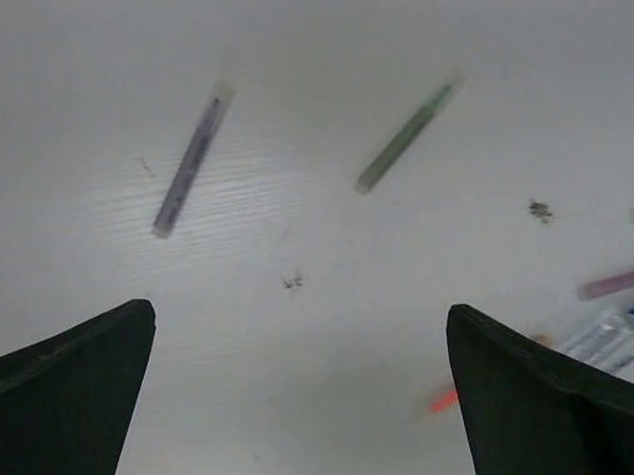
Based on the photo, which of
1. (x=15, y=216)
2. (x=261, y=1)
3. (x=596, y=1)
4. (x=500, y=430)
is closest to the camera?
(x=500, y=430)

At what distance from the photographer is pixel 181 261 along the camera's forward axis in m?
0.34

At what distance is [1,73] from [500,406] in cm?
38.4

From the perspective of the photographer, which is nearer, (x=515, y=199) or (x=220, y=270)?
(x=220, y=270)

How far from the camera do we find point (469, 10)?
382 millimetres

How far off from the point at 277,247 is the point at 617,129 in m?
0.29

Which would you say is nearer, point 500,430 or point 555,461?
point 555,461

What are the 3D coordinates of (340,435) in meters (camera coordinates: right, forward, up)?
(0.017, 0.347, -0.145)

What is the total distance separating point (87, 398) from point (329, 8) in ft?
1.12

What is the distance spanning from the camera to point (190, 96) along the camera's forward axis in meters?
0.35

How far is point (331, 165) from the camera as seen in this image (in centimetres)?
36.1

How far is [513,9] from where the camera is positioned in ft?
1.26

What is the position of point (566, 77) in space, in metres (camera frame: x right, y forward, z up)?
(0.197, 0.386, 0.126)

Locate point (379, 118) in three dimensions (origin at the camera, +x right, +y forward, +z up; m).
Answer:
(0.046, 0.368, 0.089)

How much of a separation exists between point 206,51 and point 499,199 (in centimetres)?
24.5

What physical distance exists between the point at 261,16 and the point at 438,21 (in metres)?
0.14

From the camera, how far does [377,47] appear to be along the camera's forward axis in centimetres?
37.2

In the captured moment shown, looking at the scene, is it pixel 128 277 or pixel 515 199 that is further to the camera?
pixel 515 199

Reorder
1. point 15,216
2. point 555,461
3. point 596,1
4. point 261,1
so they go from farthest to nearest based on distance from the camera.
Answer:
point 596,1 → point 261,1 → point 15,216 → point 555,461

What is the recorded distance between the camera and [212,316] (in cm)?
34.4

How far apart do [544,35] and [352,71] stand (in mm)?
157

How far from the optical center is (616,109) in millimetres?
389

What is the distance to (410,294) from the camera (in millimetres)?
361
